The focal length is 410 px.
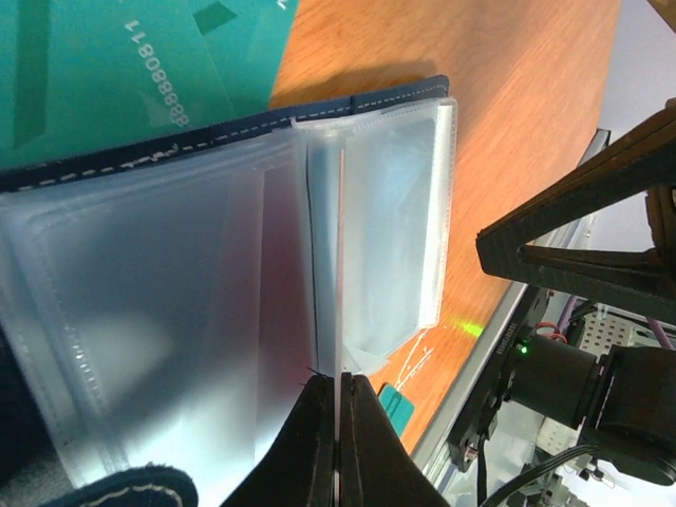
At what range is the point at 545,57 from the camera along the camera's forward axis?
242 mm

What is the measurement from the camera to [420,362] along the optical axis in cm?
22.5

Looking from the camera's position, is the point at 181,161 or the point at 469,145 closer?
the point at 181,161

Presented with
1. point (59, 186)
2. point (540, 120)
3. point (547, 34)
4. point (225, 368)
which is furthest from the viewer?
point (540, 120)

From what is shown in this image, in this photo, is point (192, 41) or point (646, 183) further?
point (646, 183)

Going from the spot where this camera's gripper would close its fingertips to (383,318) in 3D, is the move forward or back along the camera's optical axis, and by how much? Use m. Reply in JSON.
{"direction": "forward", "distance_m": 0.058}

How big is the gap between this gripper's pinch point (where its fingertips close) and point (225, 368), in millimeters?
27

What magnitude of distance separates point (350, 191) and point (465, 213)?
4.65 inches

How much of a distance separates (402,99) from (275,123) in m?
0.05

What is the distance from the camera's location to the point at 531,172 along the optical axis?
28.8 cm

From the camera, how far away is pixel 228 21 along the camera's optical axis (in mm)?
83

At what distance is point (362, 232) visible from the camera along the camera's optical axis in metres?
0.12

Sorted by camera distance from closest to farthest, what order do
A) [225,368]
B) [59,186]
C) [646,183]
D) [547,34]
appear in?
[59,186] → [225,368] → [646,183] → [547,34]

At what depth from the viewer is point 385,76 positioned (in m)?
0.13

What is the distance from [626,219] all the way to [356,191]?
0.57m

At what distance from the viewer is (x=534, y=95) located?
24.7 centimetres

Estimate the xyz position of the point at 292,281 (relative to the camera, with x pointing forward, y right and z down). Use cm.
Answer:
(10.9, -1.1, 0.8)

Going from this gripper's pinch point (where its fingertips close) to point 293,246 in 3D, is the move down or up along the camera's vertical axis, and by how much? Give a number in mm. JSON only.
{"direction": "up", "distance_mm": 35}

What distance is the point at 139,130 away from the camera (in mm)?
75

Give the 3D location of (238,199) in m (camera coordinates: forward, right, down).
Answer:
(0.087, -0.020, -0.011)

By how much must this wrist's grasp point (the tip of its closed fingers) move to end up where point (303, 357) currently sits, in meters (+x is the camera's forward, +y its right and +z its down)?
(0.026, -0.010, -0.002)

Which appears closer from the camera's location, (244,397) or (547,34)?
(244,397)

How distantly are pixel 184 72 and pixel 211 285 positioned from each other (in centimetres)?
4.3

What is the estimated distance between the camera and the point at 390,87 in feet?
0.41

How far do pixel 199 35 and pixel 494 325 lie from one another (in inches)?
12.12

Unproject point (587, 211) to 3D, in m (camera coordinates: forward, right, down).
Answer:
(0.132, 0.082, -0.012)
